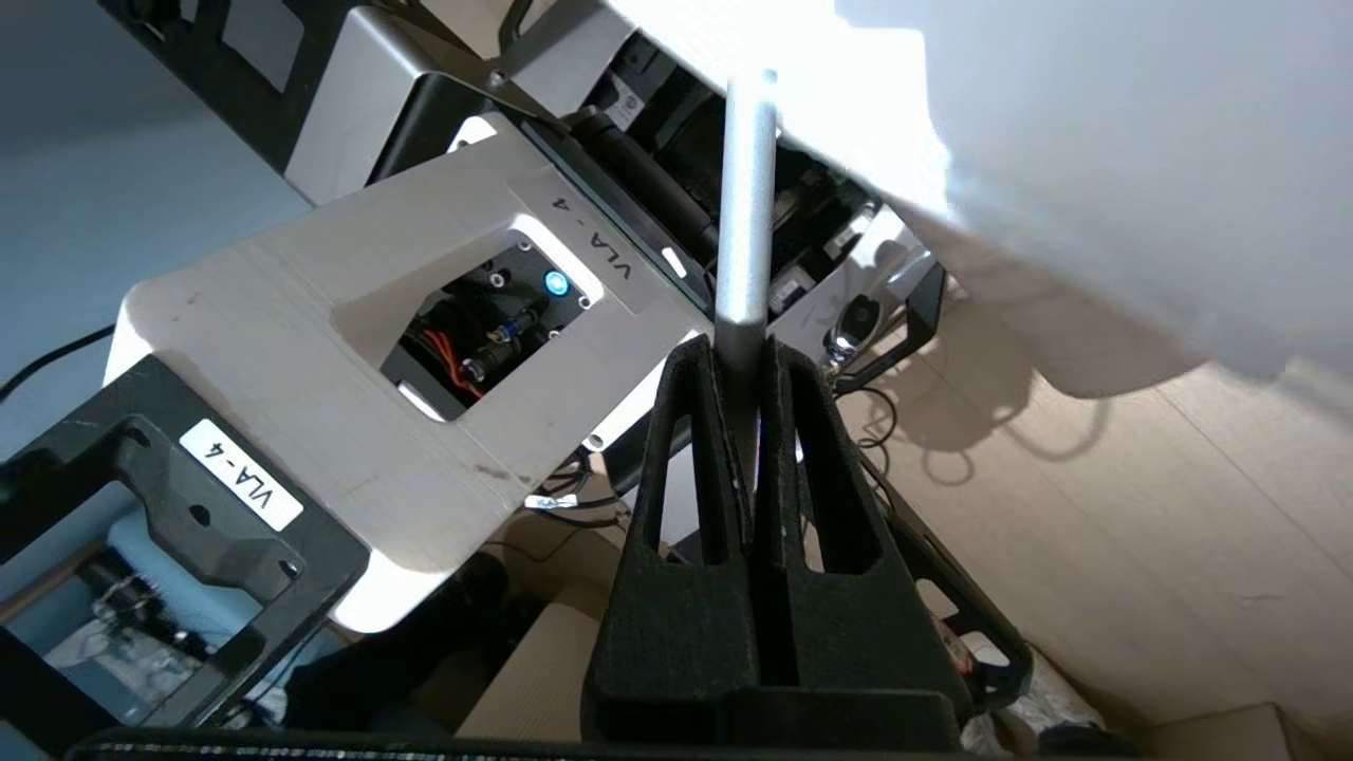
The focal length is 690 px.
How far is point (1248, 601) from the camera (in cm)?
100.2
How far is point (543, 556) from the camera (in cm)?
169.7
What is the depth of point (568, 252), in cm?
37.3
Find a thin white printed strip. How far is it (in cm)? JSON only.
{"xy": [208, 445], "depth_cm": 20.7}
